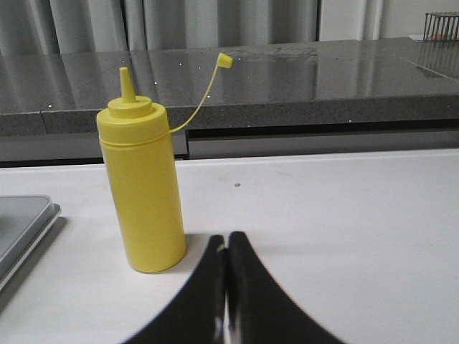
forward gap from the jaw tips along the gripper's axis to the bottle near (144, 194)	192 mm
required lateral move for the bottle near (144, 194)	Left
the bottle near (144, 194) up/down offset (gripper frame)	68 mm down
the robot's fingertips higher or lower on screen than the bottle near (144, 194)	Lower
